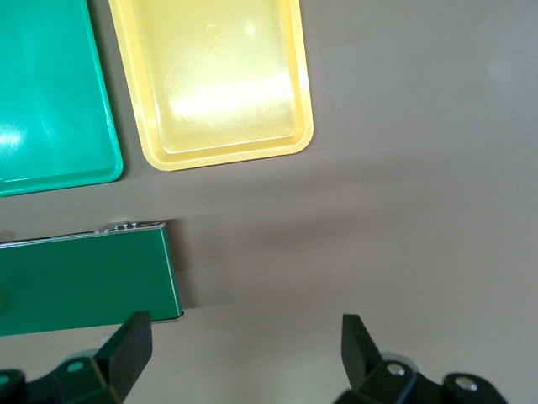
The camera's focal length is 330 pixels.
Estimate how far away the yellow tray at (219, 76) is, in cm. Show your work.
Physical size ≈ 26.4 cm
Opposite edges: (129, 87), (306, 65)
Size in pixels = √((306 − 129)² + (87 − 65)²) = 178 px
Depth = focal length × physical size / size in pixels = 330 × 26.4 / 178 = 48.9 cm
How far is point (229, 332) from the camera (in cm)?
59.9
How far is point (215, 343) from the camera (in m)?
0.606
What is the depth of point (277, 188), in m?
0.538
